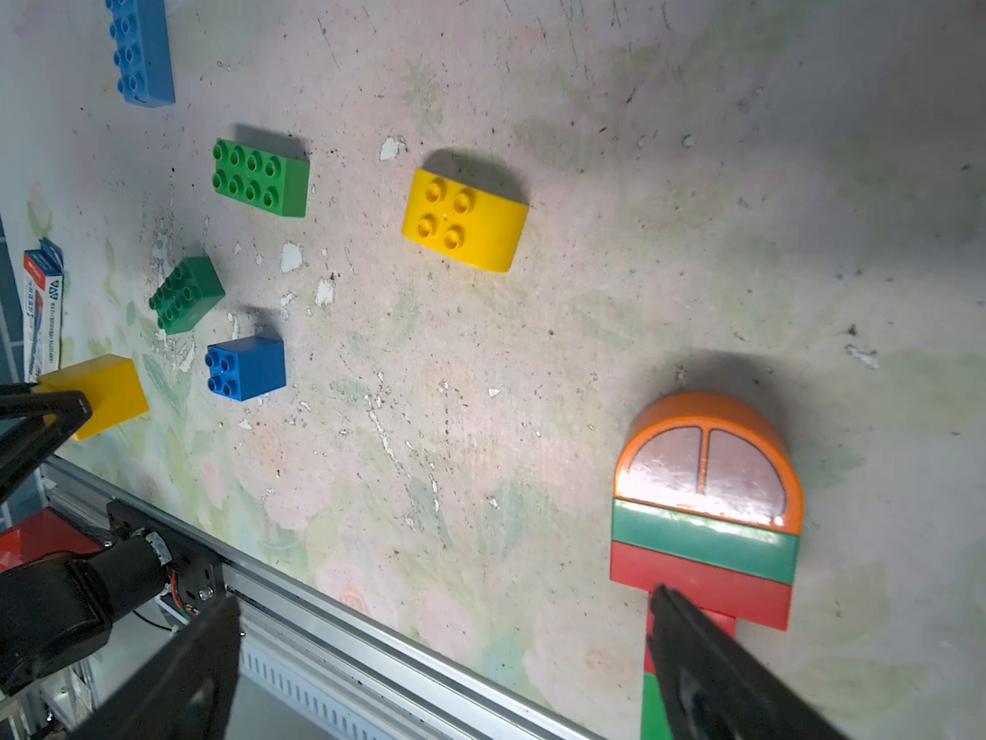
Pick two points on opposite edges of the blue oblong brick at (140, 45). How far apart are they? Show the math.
Actual size ≈ 3.7 cm
Edge pixels: (116, 49), (168, 41)
Size in pixels = √((168 − 116)² + (49 − 41)²) = 53 px
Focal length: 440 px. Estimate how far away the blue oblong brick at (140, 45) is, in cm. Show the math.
Distance = focal length × actual size / size in pixels = 440 × 3.7 / 53 = 30.7 cm
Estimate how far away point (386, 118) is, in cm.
24.3
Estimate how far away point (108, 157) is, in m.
0.390
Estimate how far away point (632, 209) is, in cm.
19.2
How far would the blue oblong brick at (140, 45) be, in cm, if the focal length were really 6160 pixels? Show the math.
Distance = focal length × actual size / size in pixels = 6160 × 3.7 / 53 = 430.0 cm
